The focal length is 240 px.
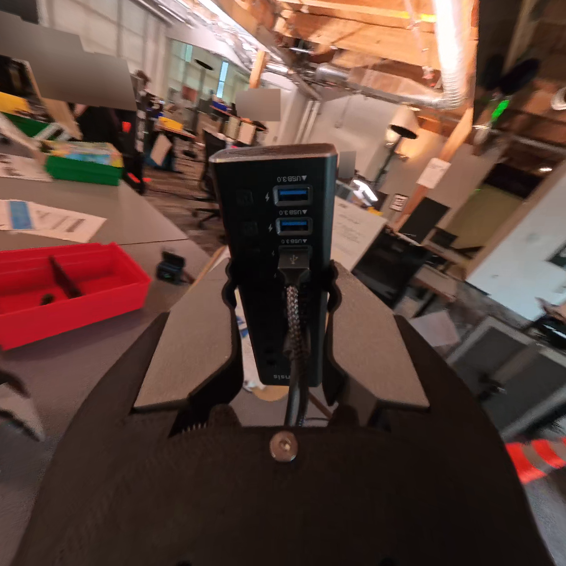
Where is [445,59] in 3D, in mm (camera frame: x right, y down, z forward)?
(1894, -2594, 2762)

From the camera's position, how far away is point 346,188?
201.6 cm

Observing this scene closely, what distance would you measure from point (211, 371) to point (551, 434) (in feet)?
11.64

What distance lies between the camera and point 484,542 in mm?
38

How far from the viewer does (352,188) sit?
6.622ft

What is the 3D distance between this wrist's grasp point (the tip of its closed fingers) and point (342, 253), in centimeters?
37.5

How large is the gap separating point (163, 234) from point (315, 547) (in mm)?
1162

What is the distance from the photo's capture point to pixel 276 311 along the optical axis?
0.457 ft

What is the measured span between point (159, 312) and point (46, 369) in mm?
257

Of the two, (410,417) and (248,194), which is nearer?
(410,417)

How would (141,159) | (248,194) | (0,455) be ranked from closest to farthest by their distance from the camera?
(248,194), (0,455), (141,159)

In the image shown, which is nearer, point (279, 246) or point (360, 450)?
point (360, 450)

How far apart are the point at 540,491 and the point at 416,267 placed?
5.687 feet

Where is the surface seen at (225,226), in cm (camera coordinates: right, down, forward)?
(-2.7, -2.7, 11.4)

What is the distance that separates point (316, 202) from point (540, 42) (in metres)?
5.44

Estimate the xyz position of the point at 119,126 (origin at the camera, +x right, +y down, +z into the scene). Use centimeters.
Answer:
(-128.1, -122.6, 185.7)

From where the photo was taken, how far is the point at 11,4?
3.54 m

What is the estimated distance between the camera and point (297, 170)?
9.7cm

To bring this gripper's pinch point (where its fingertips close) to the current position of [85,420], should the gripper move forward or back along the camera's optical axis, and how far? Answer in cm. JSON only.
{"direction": "back", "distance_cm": 9.5}

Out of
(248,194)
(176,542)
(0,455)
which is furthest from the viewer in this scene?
(0,455)

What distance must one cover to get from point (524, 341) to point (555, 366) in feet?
0.27

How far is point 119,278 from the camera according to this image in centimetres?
72.5

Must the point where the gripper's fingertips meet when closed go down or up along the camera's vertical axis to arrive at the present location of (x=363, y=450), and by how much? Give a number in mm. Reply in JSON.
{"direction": "down", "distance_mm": 49}

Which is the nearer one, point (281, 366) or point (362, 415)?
point (362, 415)

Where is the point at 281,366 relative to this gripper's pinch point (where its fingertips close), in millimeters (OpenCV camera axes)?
(-1, 72, 12)

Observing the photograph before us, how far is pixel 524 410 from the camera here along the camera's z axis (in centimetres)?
63.5

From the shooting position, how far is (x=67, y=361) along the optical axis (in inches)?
19.39
